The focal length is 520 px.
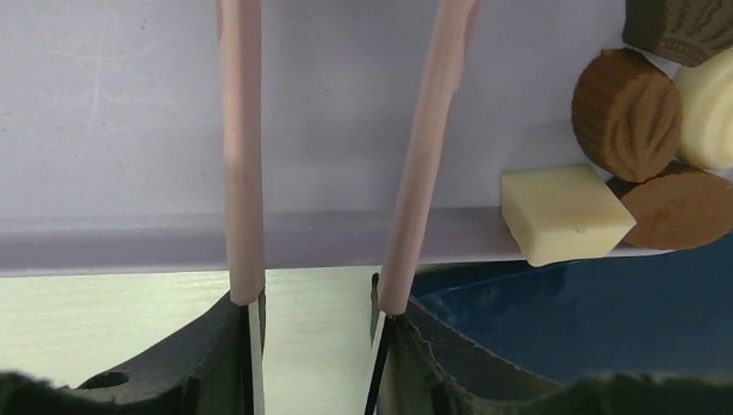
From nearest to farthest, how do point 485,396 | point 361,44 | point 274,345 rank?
1. point 485,396
2. point 361,44
3. point 274,345

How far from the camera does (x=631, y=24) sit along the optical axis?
0.135 metres

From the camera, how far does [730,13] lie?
12.6cm

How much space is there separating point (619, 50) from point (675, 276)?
0.303 ft

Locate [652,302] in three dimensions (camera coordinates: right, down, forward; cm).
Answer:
(10.4, 3.5, 19.5)

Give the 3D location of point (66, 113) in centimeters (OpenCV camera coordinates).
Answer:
(-7.6, -2.4, 12.5)

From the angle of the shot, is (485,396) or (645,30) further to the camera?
(645,30)

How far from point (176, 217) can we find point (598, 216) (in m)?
0.116

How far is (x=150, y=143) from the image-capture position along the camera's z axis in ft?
0.436

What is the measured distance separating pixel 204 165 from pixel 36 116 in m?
0.043

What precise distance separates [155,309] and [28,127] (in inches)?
2.72

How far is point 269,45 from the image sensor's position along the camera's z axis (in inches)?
4.94

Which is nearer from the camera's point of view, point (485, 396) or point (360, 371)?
point (485, 396)

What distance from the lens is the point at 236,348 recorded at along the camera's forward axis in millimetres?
92

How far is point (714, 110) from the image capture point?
0.141m

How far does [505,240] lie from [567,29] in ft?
0.198

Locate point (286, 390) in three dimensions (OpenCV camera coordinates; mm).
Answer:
(-31, 71, 195)

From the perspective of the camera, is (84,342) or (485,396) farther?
(84,342)

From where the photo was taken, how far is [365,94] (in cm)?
13.6

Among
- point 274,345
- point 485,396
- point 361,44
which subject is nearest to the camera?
point 485,396

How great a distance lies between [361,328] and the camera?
0.602 ft

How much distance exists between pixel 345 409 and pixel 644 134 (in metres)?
0.145

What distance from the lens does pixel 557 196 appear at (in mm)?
148
